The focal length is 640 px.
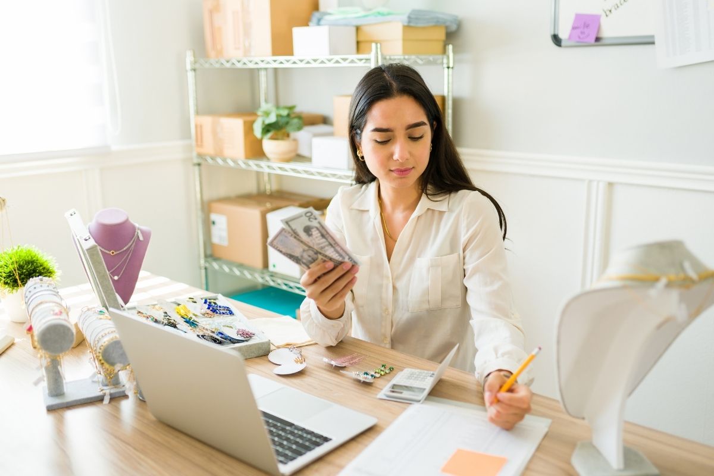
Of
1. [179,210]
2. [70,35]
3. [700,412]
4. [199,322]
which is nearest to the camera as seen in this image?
[199,322]

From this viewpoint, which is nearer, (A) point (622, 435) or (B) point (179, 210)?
(A) point (622, 435)

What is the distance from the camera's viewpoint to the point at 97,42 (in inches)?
111

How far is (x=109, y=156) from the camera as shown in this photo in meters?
2.91

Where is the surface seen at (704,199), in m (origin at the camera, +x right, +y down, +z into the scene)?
(1.14, -0.13, 2.11)

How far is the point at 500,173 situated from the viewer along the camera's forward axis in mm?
2561

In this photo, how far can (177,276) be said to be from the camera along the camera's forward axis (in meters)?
3.32

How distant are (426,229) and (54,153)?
1817mm

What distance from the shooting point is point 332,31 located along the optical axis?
2535 mm

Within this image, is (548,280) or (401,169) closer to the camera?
(401,169)

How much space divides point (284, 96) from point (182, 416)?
2.49 meters

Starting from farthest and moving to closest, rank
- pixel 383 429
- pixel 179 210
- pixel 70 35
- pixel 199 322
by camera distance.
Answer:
pixel 179 210 > pixel 70 35 > pixel 199 322 > pixel 383 429

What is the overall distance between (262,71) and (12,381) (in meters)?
2.27

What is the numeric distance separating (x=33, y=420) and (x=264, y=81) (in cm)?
241

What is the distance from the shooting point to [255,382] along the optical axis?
51.2 inches

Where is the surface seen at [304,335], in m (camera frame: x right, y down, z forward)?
(-0.13, 0.24, 1.57)

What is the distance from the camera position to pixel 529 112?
244cm

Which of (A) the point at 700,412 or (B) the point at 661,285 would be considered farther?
(A) the point at 700,412

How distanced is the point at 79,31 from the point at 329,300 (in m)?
2.02

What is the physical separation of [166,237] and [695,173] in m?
2.36

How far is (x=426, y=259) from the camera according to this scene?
1640 mm

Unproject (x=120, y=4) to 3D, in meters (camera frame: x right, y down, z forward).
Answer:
(-1.05, -1.03, 2.85)

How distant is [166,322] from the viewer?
1374 millimetres
